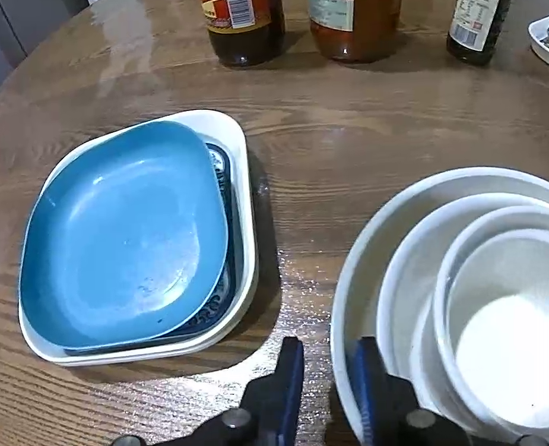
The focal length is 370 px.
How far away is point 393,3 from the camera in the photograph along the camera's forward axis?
22.5cm

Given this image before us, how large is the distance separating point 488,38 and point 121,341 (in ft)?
1.084

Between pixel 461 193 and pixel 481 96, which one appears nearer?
pixel 461 193

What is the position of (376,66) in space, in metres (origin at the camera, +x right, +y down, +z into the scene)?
(0.078, -0.129, 0.269)

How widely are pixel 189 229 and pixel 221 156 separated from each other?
0.145 feet

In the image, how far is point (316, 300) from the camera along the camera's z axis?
0.177 m

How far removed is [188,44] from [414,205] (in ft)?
0.967

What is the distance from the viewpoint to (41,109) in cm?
32.2

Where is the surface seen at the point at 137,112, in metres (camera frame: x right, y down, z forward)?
(-0.116, -0.092, 0.278)

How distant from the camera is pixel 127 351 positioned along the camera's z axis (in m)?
0.149

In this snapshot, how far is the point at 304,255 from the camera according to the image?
0.626ft

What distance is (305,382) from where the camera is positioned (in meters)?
0.157

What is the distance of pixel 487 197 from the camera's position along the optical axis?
12.5 centimetres

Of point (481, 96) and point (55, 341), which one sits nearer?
point (55, 341)

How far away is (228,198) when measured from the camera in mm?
177

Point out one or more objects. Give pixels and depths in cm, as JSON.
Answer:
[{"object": "blue square plate", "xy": [123, 237], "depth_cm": 20.0}, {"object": "white square dish", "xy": [241, 148], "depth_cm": 19.8}]

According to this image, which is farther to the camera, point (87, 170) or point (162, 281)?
point (87, 170)

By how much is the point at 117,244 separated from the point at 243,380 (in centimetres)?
10.5
